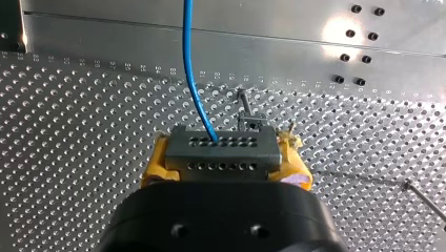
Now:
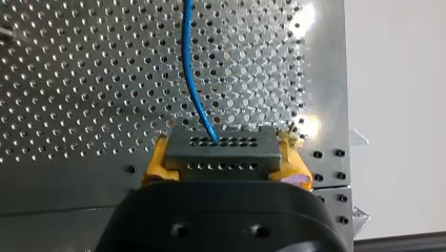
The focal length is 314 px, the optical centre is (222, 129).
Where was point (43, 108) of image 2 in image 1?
out of view
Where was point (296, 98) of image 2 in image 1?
out of view
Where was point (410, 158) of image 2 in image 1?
out of view
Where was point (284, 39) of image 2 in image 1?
out of view
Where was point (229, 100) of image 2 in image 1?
out of view
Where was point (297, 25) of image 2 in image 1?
out of view
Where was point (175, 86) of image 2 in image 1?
out of view
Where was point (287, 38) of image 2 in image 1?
out of view
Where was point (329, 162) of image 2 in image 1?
out of view
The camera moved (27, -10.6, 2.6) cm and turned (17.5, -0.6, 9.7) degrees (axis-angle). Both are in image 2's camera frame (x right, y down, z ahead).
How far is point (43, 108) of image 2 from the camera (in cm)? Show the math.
Same point in image 1: out of view, so can't triangulate
Estimated depth ~ 39.3 cm
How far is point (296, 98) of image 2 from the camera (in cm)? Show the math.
Same point in image 1: out of view, so can't triangulate
Estimated depth ~ 40.8 cm
